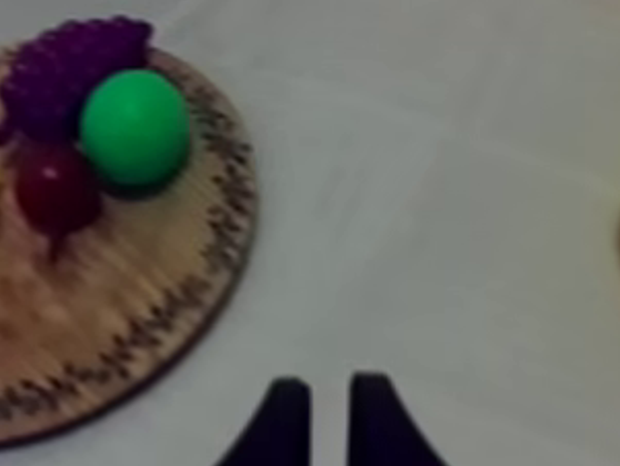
Tell me the distance between the camera and pixel <392, 205>.
1: 0.703 m
2: 0.293 m
3: 1.089 m
4: 0.454 m
4
Could you check if pixel <190, 236> is closer to the camera than 0.19 m?
1: No
2: Yes
1
distance from pixel <480, 396> to pixel <573, 343>?
1: 0.061 m
2: 0.022 m
3: 0.013 m
4: 0.036 m
1
